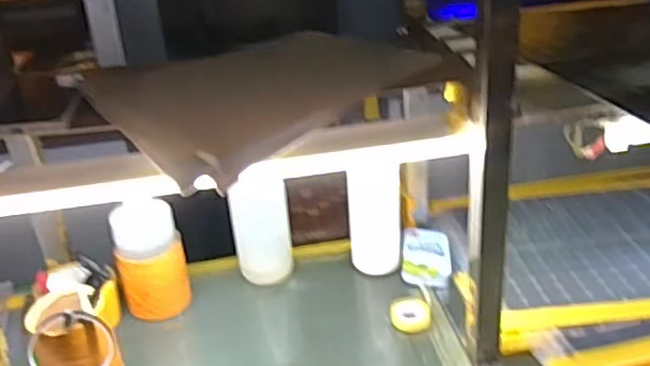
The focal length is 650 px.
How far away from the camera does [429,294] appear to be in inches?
32.78

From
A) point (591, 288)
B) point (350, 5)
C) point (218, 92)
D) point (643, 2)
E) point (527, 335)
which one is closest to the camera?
point (218, 92)

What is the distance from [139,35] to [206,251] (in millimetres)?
821

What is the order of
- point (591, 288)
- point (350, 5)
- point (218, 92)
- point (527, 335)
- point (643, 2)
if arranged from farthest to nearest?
point (643, 2), point (350, 5), point (591, 288), point (527, 335), point (218, 92)

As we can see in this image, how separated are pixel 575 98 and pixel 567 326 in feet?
0.981

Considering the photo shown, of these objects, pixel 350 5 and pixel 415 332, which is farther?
pixel 350 5

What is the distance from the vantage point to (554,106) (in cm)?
58.5

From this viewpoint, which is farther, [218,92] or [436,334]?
[436,334]

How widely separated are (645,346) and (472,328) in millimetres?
185

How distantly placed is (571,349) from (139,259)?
50.7 cm

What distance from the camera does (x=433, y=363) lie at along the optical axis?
73.0cm

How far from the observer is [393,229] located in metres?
0.863

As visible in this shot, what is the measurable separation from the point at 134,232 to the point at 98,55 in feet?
2.817

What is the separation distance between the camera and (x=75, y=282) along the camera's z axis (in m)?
0.790

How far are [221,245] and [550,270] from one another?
432 millimetres

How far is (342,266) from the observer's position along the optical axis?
2.934ft

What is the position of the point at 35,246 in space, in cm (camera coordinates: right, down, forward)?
(-39.0, 8.6, 88.4)

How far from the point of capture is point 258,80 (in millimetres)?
691

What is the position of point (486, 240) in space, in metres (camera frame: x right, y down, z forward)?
(0.159, 0.057, 0.646)

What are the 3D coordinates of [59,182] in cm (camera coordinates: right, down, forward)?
(-32.9, -0.1, 81.1)

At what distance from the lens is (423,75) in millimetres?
711

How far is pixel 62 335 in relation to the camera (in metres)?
0.660
